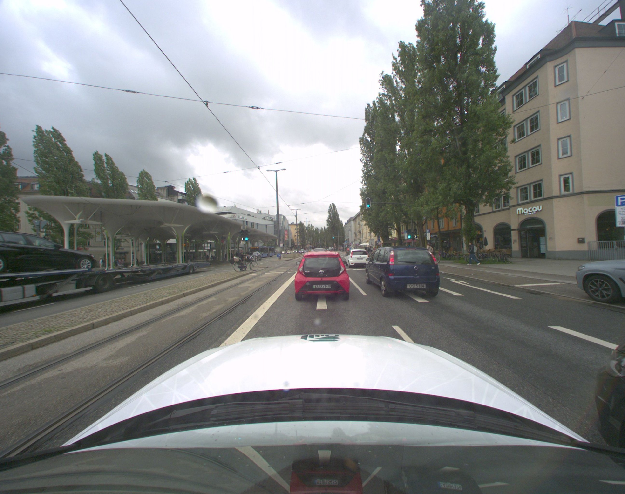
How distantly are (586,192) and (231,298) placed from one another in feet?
86.1

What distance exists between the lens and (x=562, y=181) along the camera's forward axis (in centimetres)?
1917

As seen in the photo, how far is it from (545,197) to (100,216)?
4332 cm

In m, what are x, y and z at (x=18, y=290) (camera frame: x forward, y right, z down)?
(7.38, -9.41, 1.41)

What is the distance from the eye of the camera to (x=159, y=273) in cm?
1421

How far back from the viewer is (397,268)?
22.5 ft

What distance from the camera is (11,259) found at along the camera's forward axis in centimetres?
744

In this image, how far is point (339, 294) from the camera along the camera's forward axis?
7.18 metres

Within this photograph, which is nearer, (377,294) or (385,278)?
(385,278)

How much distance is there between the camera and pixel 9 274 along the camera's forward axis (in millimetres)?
7109

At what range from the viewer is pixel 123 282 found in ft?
37.7

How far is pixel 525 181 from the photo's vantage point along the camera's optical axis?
72.0ft

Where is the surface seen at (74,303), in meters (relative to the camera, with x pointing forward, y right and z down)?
(7.76, -8.04, 1.90)

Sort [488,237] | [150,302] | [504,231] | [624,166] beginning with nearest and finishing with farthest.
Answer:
1. [150,302]
2. [624,166]
3. [504,231]
4. [488,237]

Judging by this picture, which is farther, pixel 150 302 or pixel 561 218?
pixel 561 218

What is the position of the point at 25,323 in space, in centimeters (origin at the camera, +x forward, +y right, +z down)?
(493, -613, 161)

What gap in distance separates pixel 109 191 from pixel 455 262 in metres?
68.5

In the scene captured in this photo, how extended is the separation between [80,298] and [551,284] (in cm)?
1778

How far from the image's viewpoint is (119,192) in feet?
177

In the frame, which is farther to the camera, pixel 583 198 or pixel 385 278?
pixel 583 198

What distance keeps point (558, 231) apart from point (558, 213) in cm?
145

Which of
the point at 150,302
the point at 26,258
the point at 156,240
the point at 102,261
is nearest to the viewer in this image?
the point at 150,302

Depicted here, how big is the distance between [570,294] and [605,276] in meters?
1.22
